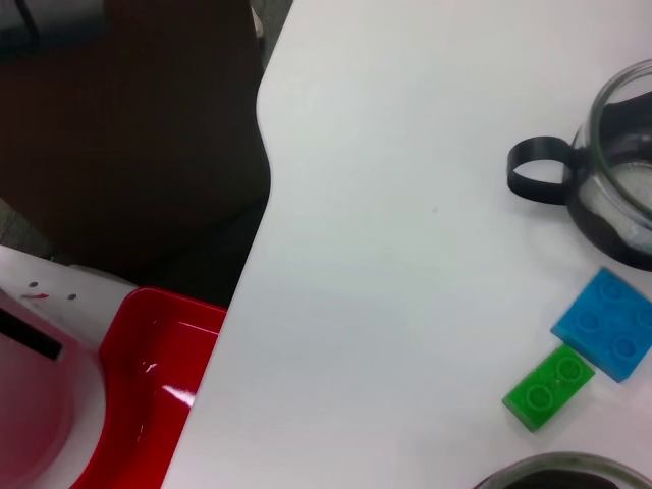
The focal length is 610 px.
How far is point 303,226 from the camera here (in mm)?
271

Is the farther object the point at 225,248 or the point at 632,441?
the point at 225,248

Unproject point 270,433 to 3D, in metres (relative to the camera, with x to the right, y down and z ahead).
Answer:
(-0.024, 0.071, 0.237)

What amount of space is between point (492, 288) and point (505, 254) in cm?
1.7

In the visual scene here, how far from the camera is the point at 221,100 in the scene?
83.6 centimetres

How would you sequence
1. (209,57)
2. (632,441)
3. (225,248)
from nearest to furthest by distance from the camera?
1. (632,441)
2. (209,57)
3. (225,248)

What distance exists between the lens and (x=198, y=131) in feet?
2.754

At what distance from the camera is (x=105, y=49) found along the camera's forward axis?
2.151 feet

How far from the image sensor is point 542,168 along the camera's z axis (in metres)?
0.276

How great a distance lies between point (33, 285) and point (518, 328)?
0.682 meters

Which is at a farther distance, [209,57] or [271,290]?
[209,57]

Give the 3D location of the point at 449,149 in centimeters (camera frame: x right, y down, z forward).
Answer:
(5.4, -4.5, 28.3)

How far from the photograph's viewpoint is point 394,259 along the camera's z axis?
10.33 inches

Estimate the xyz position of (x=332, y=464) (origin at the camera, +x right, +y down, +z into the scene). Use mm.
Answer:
(0, 80, 231)

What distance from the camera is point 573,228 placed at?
0.863 feet

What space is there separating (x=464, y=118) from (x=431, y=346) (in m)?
0.111

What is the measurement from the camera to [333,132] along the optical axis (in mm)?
290

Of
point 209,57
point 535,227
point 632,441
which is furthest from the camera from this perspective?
point 209,57

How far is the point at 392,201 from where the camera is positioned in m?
0.274

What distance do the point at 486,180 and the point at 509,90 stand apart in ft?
0.165

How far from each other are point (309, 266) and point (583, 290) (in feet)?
0.369

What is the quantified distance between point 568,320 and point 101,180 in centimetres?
65.6

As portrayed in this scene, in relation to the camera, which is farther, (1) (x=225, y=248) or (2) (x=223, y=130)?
(1) (x=225, y=248)
